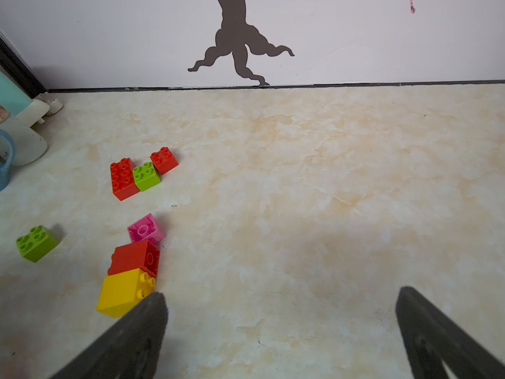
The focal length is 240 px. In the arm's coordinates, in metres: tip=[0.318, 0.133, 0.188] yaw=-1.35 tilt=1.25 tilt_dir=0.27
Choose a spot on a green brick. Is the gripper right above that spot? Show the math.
Green brick: at (37, 243)
Spot straight below the gripper: (307, 373)
Offset right in the picture ≈ -0.345 m
Offset up in the picture ≈ 0.122 m
Picture right, in the arm's axes = (cos(yaw), sin(yaw)) = (cos(-1.35), sin(-1.35)) = (0.219, -0.976)
Picture up, in the arm's axes = (-sin(yaw), cos(yaw)) = (0.976, 0.219)
Move = offset right × picture right + offset up × picture up = -0.345 × (0.219, -0.976) + 0.122 × (0.976, 0.219) = (0.044, 0.363) m
New position = tip + move = (0.318, 0.133) + (0.044, 0.363) = (0.362, 0.496) m
Length of the move = √(0.044² + 0.363²) = 0.366 m
Lined up (within 0.02 m)? 0.366 ≥ 0.02, so no
